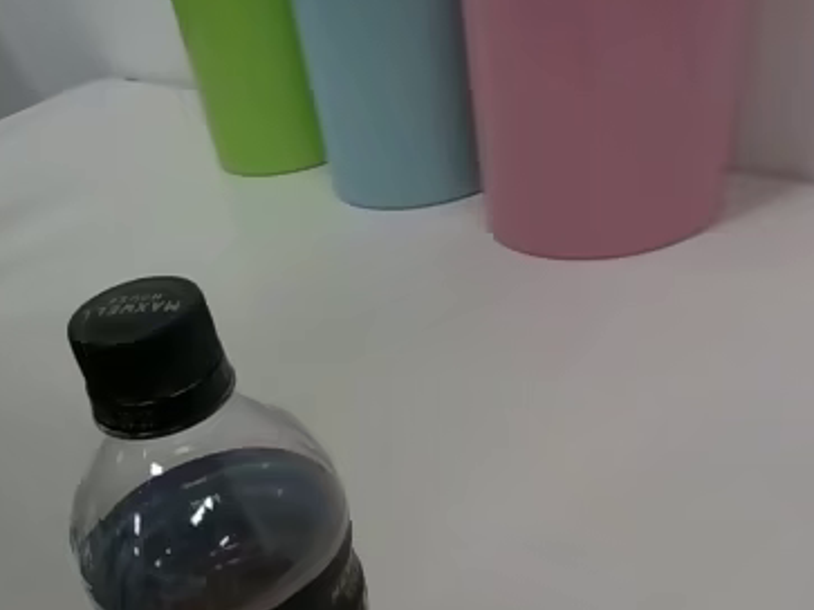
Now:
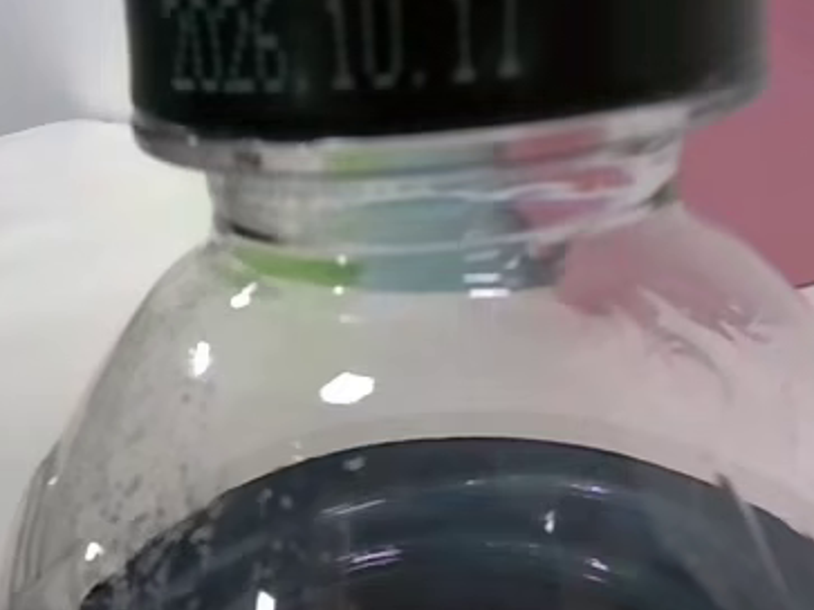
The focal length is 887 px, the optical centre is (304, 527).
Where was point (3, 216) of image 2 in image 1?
[50, 192]
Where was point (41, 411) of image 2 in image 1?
hidden
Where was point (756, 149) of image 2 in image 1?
[610, 141]
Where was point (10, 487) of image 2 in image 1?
[74, 436]
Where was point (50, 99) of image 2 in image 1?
[81, 59]
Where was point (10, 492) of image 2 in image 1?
[75, 439]
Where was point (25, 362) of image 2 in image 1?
hidden
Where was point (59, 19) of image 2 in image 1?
out of view
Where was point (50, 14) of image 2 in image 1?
out of view
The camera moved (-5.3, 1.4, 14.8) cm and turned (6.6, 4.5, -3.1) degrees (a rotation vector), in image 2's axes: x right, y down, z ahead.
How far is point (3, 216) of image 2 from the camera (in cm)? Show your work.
Same point in image 1: (50, 192)
Lens distortion: small
With the camera's turn undone = (50, 192) rotated by (-6.6, -4.5, 3.1) degrees = (-1, 283)
Disparity in y = 283 - 216 = 67 px
Pixels from centre = 283 - 527 = -244 px
Depth = (focal length × move down - pixels from centre × move ahead) / disparity = (887 × 1.4 - (-244) × 14.8) / 67 = (1241.8 - (-3611.2)) / 67 = 4853 / 67 = 72.4 cm
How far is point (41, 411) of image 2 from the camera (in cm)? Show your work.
Same point in image 1: hidden, so can't triangulate
Depth ≈ 40.1 cm
